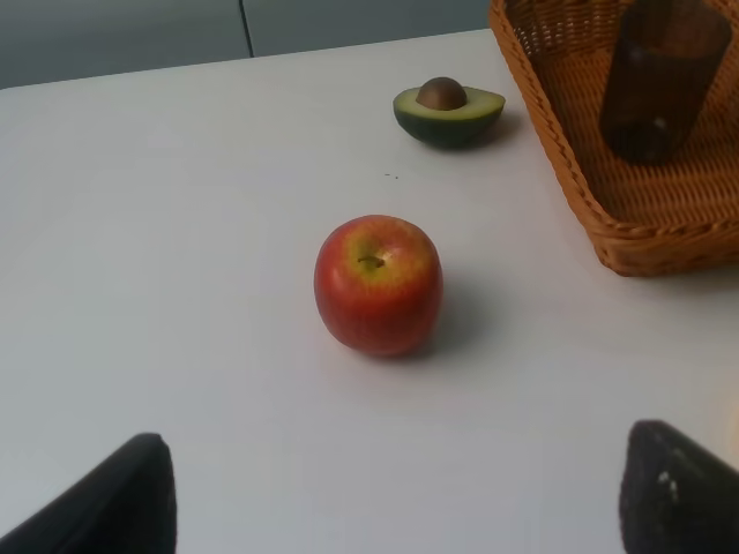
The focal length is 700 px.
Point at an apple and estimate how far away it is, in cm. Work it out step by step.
Position in the image: (379, 284)
Endpoints: (378, 215), (378, 356)
Size in pixels = 356 - 215 = 141 px
Physical size ~ 8.4 cm
Distance from the camera = focal length * physical size / size in pixels = 700 * 8.4 / 141 = 41.7 cm
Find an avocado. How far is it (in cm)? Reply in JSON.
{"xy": [449, 112], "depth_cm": 52.7}
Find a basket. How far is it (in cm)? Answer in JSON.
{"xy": [577, 172], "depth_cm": 43.7}
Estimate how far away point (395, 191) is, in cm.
52.8
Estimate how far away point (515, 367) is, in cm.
42.8
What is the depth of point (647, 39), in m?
0.482
